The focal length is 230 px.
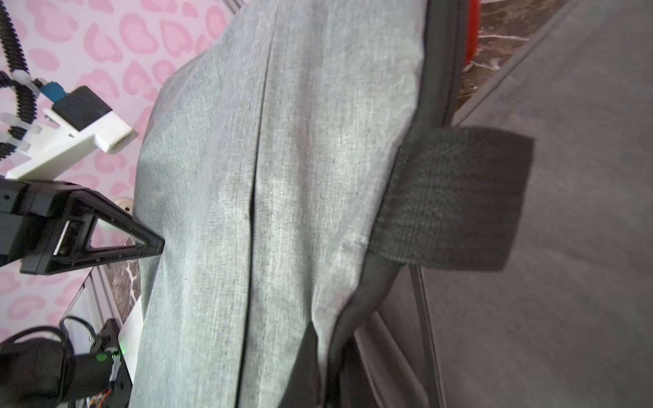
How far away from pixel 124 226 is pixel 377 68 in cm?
25.7

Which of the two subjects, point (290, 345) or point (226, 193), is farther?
point (226, 193)

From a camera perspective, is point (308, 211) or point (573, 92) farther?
point (573, 92)

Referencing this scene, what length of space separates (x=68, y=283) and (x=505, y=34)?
39.34 inches

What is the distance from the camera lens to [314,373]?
68mm

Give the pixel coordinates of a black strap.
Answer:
(449, 197)

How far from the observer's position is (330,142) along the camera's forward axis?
0.297 ft

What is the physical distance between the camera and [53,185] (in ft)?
0.595

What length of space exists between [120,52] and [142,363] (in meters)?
0.621

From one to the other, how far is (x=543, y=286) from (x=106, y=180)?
0.806 meters

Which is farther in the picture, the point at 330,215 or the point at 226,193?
the point at 226,193

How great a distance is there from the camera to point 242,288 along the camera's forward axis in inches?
3.82

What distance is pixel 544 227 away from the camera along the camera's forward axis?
0.499 feet

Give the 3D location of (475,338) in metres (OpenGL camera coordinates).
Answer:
(0.103, -0.085, -0.156)

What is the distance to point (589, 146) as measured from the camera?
0.508ft

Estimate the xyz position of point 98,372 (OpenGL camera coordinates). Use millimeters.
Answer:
(-375, -261, -379)

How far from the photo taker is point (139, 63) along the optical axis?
1.771 ft

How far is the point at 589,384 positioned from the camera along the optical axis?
12.0 centimetres
